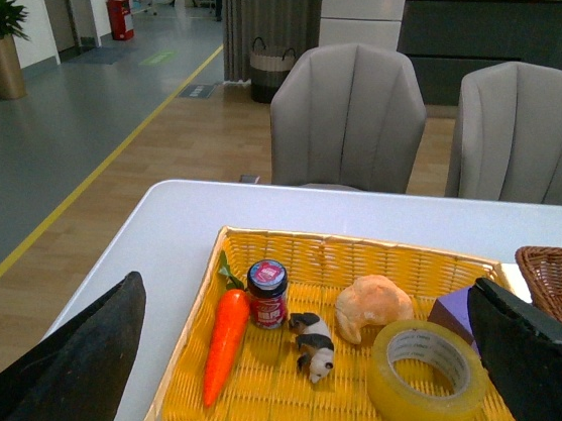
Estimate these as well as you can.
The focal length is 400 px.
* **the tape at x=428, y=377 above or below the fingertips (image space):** Below
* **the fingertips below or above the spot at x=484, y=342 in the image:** Above
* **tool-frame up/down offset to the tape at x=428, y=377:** 32 cm down
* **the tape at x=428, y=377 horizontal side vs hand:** Right
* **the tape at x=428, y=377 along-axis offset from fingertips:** 21 cm
